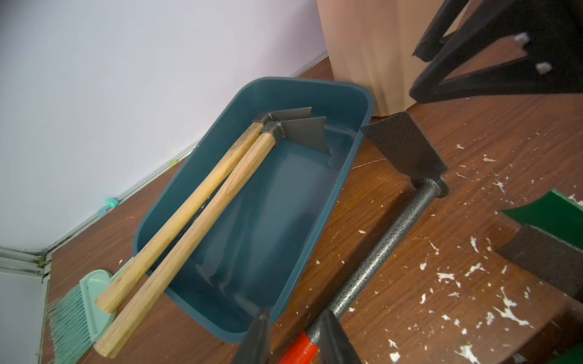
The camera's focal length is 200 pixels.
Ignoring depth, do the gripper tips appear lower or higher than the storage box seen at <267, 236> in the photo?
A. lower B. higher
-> A. lower
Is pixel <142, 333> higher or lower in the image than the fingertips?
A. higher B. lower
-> B. lower
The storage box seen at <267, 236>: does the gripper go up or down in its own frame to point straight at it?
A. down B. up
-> A. down
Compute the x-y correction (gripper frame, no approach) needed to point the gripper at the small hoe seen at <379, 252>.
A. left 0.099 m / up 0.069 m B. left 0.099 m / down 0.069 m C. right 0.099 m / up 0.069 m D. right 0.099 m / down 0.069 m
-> D. right 0.099 m / down 0.069 m
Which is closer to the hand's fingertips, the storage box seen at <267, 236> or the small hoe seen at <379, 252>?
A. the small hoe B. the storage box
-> A. the small hoe
